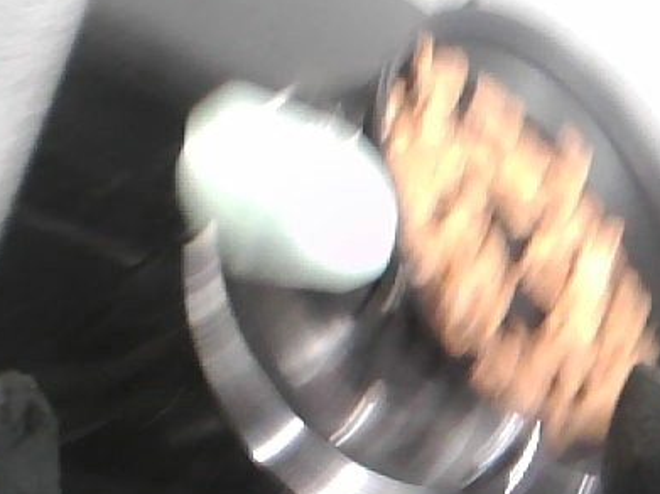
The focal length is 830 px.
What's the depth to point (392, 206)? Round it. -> 20 centimetres
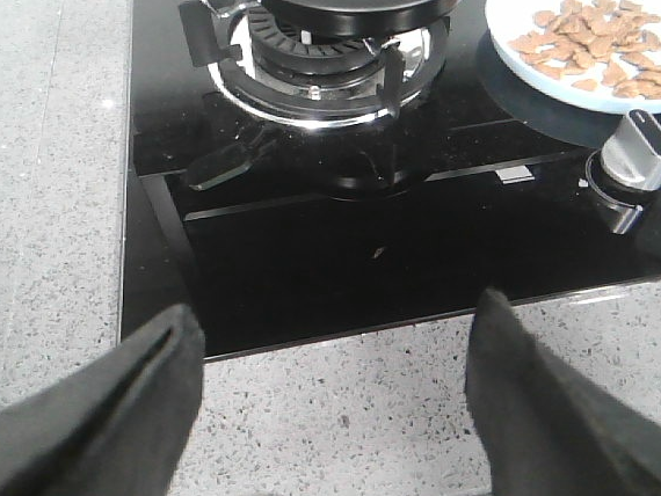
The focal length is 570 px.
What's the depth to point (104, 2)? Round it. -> 49 centimetres
